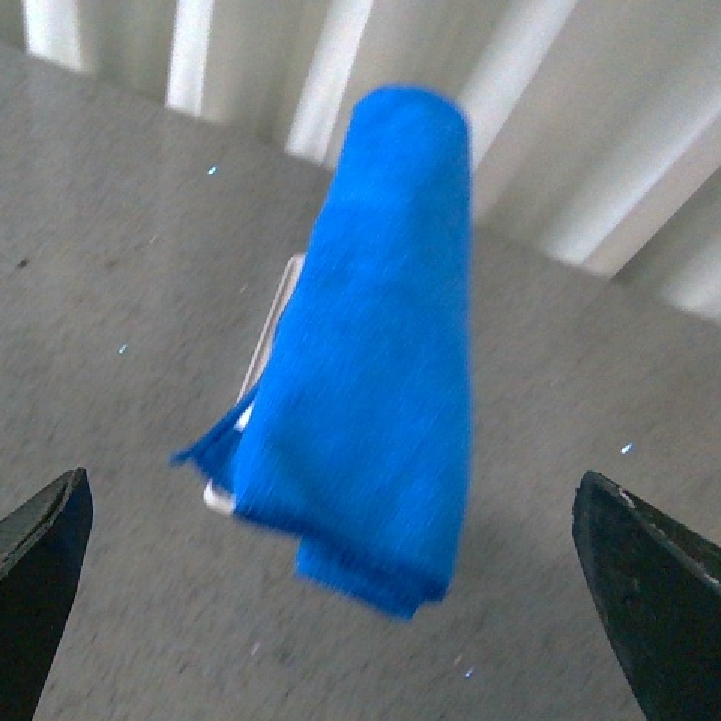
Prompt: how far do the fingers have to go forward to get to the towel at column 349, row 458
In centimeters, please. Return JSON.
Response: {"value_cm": 14.3}

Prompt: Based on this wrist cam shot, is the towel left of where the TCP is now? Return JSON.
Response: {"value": false}

